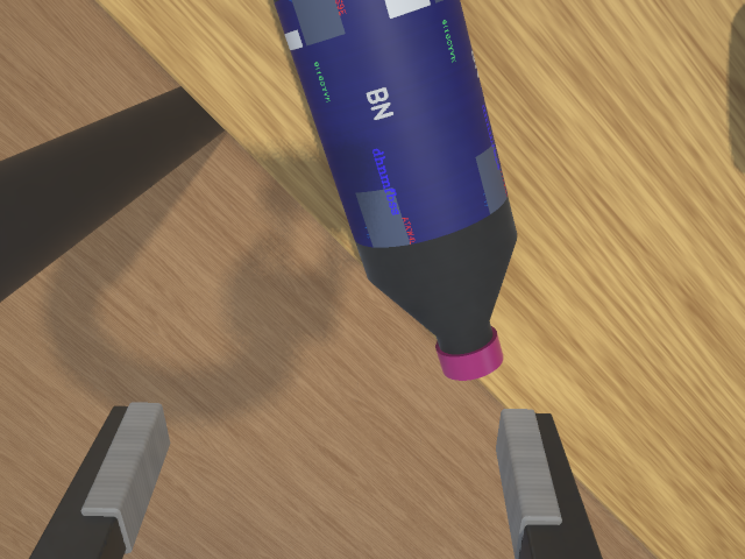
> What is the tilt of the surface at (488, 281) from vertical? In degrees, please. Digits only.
45
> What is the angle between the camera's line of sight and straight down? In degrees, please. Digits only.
23
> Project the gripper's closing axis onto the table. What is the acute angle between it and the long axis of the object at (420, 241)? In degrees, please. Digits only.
72
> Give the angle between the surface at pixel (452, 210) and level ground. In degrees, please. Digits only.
18
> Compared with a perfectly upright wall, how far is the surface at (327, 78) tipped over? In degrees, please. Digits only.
54
